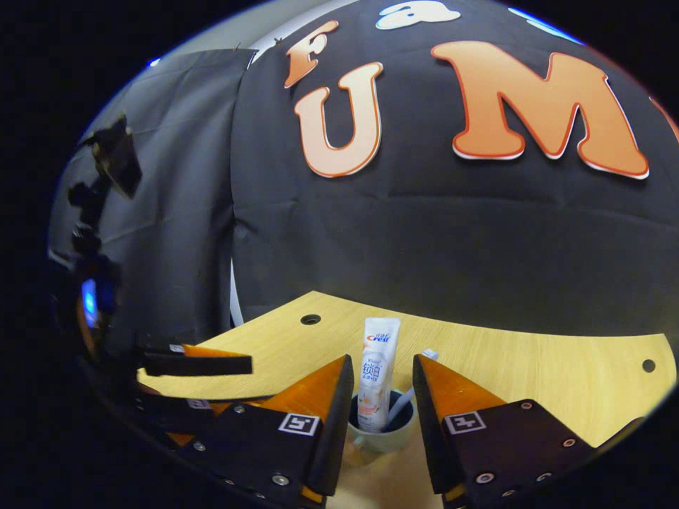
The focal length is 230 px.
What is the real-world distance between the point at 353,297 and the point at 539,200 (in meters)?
0.51

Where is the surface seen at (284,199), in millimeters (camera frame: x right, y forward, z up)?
(-166, 644, 182)

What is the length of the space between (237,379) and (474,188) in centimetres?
53.7

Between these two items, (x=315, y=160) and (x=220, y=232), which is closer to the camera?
(x=315, y=160)

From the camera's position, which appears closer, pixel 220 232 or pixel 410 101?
pixel 410 101

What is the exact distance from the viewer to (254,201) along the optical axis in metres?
0.67

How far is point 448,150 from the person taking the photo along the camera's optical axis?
32.6 cm

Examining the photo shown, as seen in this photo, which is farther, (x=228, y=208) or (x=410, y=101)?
(x=228, y=208)

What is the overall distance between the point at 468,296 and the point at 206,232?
2.570ft

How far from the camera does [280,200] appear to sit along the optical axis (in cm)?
64.8

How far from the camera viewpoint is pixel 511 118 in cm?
22.4

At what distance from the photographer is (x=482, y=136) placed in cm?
27.2

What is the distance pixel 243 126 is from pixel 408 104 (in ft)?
1.92

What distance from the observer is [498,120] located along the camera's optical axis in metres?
0.24

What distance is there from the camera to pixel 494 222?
0.31 metres

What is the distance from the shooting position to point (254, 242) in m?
0.73

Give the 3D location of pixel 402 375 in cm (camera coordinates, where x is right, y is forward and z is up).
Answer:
(8.3, 27.7, -19.8)
